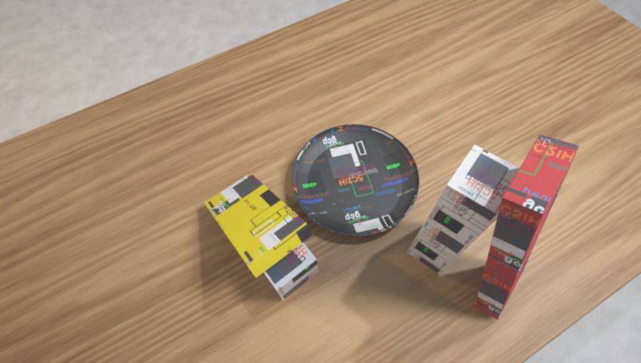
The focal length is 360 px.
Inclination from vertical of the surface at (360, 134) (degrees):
58
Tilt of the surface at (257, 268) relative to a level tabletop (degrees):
60
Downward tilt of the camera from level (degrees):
62
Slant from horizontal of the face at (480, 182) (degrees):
0
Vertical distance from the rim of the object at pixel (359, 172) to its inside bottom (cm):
1.8
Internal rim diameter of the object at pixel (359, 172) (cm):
18.2
